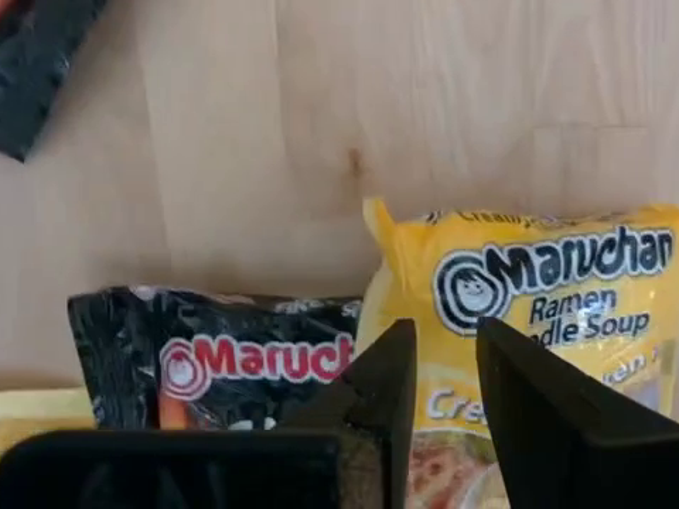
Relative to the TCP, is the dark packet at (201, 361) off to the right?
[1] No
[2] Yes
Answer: 1
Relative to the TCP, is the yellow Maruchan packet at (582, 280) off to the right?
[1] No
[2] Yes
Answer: 2
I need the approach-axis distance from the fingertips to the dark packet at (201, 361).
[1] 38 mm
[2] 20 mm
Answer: 1
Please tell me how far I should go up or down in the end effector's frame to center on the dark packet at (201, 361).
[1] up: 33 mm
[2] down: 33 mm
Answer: 2
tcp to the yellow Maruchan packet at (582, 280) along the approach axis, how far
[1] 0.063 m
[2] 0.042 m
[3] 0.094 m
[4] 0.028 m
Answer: 4
